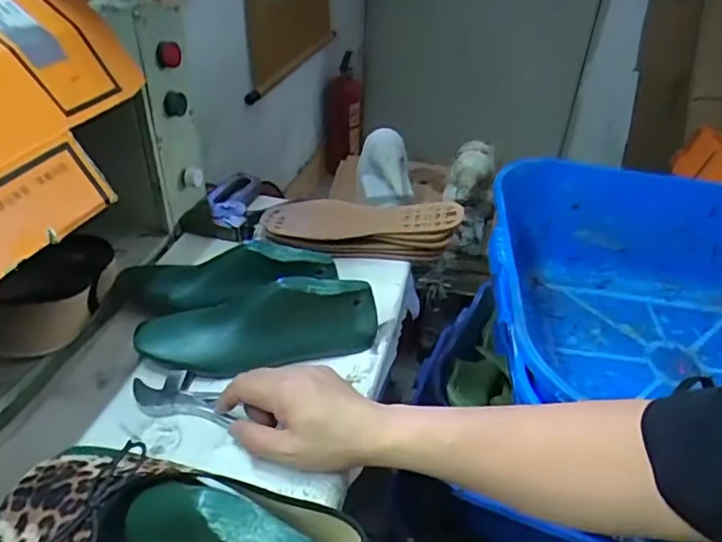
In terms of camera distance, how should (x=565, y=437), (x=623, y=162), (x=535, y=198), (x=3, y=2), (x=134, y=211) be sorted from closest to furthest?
1. (x=565, y=437)
2. (x=3, y=2)
3. (x=134, y=211)
4. (x=535, y=198)
5. (x=623, y=162)

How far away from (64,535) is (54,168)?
0.885ft

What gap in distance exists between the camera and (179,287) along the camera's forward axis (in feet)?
2.004

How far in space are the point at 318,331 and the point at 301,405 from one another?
0.393 feet

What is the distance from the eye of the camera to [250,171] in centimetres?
186.4

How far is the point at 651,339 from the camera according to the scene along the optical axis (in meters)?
0.819

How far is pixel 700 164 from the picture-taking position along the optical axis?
1363 millimetres

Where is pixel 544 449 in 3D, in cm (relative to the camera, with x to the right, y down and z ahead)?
(13.6, 13.3, 42.2)

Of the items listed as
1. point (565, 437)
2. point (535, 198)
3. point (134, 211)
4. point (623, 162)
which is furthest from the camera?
point (623, 162)

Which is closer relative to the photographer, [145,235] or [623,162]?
[145,235]

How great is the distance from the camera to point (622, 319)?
854mm

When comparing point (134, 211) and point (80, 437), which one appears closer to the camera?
point (80, 437)

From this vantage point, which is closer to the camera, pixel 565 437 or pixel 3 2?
pixel 565 437

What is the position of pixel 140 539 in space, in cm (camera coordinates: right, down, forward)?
(-14.8, 17.9, 38.3)

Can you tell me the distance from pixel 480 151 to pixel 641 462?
2.355 ft

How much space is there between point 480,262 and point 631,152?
1250mm

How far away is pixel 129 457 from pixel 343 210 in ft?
1.250

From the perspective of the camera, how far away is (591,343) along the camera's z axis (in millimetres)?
810

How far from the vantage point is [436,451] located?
438 millimetres

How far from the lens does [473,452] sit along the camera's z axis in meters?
0.433

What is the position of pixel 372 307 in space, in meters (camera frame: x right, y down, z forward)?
(0.012, 0.037, 0.574)

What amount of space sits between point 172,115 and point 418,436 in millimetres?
485

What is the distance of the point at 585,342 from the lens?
2.658ft
